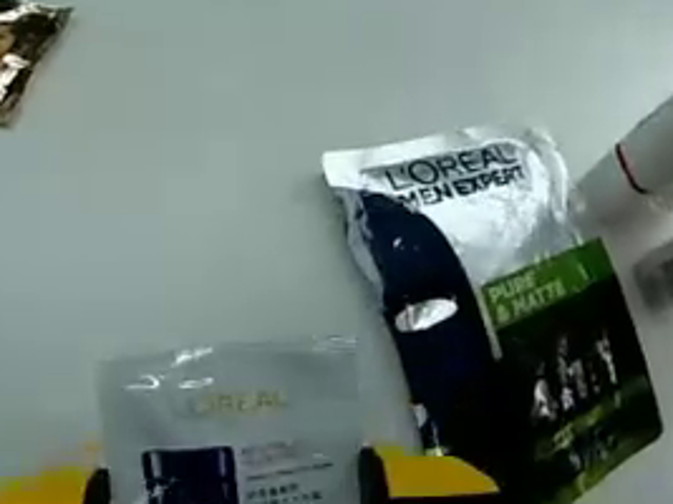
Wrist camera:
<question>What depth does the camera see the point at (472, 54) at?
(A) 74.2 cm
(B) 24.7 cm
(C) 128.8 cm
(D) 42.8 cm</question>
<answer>B</answer>
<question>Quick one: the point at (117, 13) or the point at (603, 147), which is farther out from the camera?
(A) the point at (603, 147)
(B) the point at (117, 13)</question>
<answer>A</answer>
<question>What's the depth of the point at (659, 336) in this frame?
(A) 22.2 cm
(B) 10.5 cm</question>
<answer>A</answer>
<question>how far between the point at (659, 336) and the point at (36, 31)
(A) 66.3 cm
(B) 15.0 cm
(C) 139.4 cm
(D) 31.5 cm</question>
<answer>D</answer>
